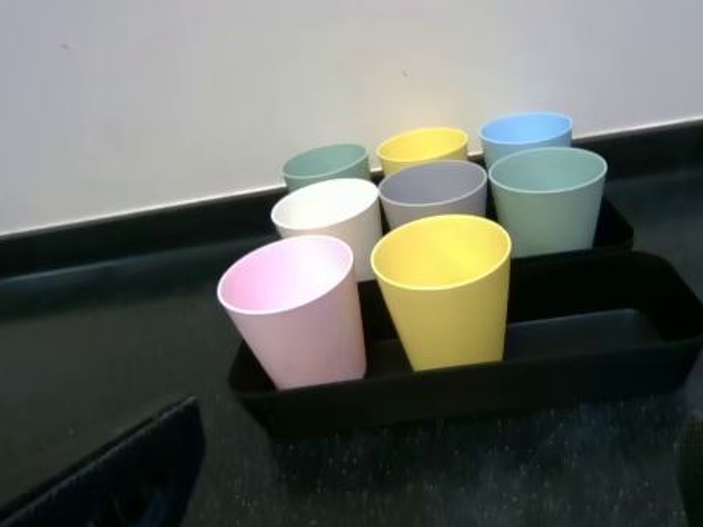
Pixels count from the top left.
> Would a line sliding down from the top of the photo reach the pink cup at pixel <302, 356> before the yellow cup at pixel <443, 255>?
No
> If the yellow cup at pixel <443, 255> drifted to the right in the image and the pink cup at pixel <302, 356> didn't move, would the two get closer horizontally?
No
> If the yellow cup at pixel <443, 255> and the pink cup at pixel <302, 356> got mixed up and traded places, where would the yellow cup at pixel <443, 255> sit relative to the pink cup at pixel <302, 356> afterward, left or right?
Left
